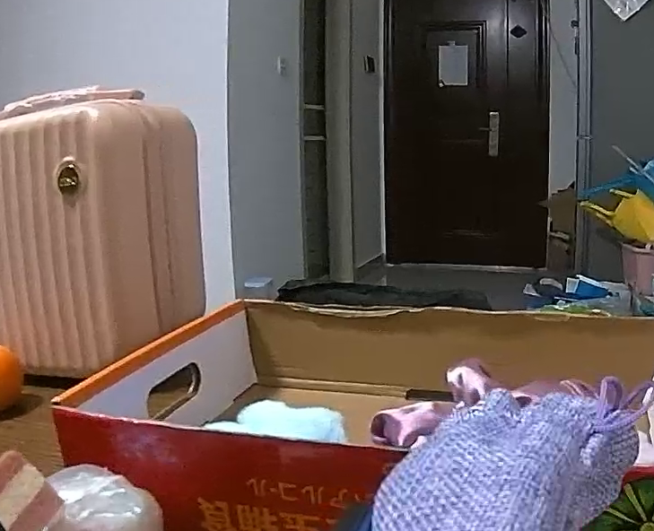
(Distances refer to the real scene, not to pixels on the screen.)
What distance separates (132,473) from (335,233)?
3985mm

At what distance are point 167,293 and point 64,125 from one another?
0.17 m

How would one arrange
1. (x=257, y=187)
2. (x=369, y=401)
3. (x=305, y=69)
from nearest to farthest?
(x=369, y=401), (x=257, y=187), (x=305, y=69)

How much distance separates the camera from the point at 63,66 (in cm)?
307.9

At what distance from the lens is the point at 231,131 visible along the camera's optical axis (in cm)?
289.2

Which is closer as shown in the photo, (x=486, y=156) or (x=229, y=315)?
(x=229, y=315)

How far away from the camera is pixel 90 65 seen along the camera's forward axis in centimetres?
302.2

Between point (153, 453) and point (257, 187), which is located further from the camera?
point (257, 187)

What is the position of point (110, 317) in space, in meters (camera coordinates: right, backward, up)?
(-0.177, -0.524, -0.037)

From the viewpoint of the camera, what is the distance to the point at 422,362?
0.48 meters

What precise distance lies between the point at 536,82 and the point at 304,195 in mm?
1951

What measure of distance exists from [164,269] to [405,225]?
449.0cm

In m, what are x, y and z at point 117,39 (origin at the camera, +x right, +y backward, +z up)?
(-1.021, -2.946, 1.078)

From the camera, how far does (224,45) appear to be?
2.78m

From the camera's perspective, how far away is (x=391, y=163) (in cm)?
494.1

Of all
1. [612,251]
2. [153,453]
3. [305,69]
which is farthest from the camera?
[305,69]

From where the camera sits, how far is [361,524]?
0.11 meters

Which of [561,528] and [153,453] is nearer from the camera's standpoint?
[561,528]

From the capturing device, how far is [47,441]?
1.472ft

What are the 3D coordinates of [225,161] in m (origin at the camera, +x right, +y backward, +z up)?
(-0.448, -2.879, 0.458)

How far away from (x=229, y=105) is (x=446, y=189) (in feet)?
7.81

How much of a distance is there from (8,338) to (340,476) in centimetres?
42.7

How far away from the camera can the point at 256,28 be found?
9.916 ft
